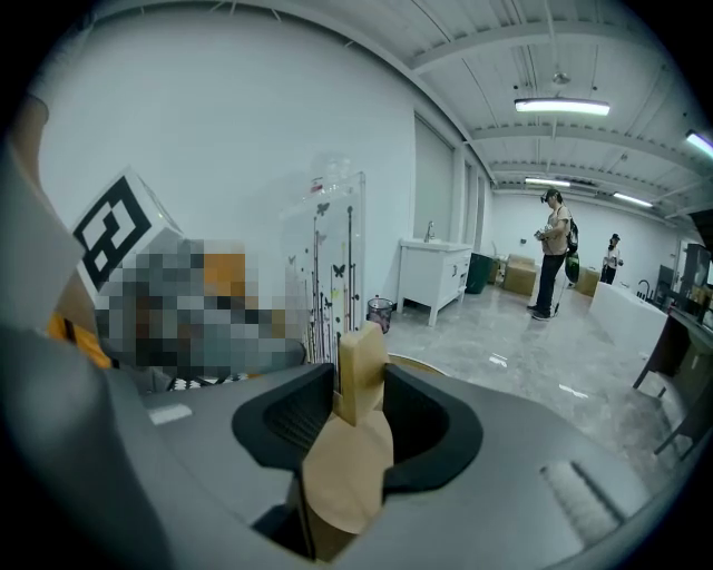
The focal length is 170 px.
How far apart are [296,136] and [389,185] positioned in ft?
2.840

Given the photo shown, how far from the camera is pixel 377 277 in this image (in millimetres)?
1531

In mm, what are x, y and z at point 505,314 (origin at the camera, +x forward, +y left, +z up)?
(1680, -1808, -408)

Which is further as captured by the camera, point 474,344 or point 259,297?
point 474,344

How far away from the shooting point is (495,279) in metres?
2.887

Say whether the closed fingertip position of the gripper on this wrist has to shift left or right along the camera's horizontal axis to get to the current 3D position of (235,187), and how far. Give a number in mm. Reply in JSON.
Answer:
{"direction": "left", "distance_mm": 659}

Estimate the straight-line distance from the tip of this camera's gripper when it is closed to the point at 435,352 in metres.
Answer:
1.301

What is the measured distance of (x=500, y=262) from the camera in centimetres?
334.0

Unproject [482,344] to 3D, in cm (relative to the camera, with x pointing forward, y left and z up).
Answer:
(120.5, -106.1, -54.2)

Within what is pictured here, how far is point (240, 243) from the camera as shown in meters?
0.802

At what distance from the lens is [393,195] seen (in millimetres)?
1439

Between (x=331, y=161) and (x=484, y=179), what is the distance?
4.674 meters

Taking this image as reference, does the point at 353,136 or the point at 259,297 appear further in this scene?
the point at 353,136

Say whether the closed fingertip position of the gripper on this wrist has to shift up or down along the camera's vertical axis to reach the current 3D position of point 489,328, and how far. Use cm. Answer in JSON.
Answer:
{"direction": "down", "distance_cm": 42.7}

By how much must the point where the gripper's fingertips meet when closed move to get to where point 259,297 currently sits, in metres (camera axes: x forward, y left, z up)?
(0.827, 0.606, -0.045)

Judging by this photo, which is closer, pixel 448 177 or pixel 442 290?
pixel 442 290

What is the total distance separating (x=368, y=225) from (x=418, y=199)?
1.089 metres

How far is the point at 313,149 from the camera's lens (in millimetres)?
907

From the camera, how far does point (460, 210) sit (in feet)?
8.684

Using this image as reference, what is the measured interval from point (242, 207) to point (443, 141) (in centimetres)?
316.6

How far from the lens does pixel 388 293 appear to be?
1686mm

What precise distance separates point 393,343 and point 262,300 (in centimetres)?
101.4

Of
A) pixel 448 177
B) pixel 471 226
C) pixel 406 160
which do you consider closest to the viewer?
pixel 406 160

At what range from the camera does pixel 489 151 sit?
258.2 centimetres

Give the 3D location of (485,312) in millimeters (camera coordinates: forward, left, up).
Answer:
(1768, -1544, -377)

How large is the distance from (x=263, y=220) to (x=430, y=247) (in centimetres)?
129.2

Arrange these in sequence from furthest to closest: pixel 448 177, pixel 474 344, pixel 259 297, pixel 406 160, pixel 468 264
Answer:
1. pixel 448 177
2. pixel 468 264
3. pixel 406 160
4. pixel 474 344
5. pixel 259 297
